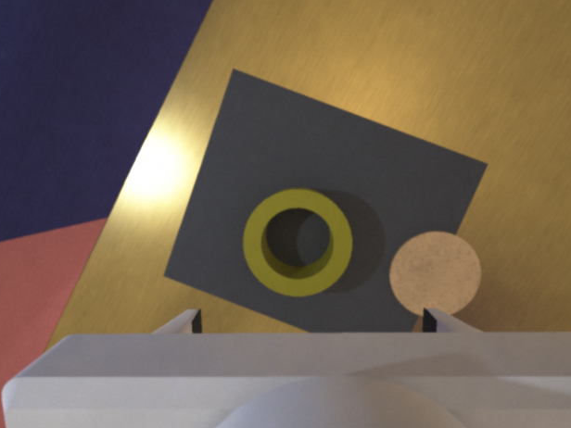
[request] Compared with the surface at (2,369), is the surface at (214,178) closer to the camera? (Y/N)
[reply] Y
[request] The surface at (71,18) and the surface at (421,36): which of them is farther from the lens?
[reply] the surface at (71,18)
[request] depth of the coaster at pixel (435,272)
[reply] 15.4 inches
[request] For the log: distance between the surface at (2,369) and the coaster at pixel (435,272)?
[reply] 66.2 inches
[request] Find the distance between the surface at (373,116) and the camera.
[reply] 14.9 inches
[request] Camera-to-surface at (450,271) range?
[reply] 15.3 inches
[request] How far away does the surface at (531,317) sit from the point where this was shot?
[reply] 15.6 inches
